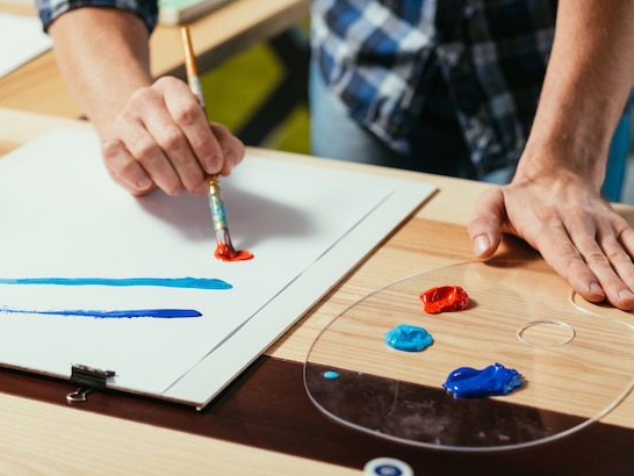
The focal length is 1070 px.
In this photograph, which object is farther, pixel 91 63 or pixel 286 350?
pixel 91 63

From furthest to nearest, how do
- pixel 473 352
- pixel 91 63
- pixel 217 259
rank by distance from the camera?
pixel 91 63 → pixel 217 259 → pixel 473 352

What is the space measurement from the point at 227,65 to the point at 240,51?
2.37m

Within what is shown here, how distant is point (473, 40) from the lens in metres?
1.39

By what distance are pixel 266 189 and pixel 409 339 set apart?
1.15ft

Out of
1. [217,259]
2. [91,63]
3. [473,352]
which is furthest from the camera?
[91,63]

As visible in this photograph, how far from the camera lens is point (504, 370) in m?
0.81

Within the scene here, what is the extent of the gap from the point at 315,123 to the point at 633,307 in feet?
2.61

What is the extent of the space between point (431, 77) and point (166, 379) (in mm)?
737

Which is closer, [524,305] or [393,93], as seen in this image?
[524,305]

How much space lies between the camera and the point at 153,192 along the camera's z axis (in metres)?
1.17

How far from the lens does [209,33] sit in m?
1.64

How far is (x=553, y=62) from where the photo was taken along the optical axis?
1.16m

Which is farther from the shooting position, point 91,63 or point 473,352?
point 91,63

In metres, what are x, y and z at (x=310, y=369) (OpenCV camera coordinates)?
(0.00, 0.10, 0.83)

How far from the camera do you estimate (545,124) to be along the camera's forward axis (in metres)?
1.12

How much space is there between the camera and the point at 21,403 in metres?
0.80

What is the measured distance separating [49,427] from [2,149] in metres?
0.60

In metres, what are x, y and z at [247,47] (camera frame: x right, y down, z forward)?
(-0.11, -0.30, 1.69)

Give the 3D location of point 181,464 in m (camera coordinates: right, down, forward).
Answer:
(-0.09, 0.15, 0.73)

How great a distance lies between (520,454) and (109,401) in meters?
0.30

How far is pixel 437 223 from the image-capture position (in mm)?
1083

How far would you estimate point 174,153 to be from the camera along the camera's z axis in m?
1.10
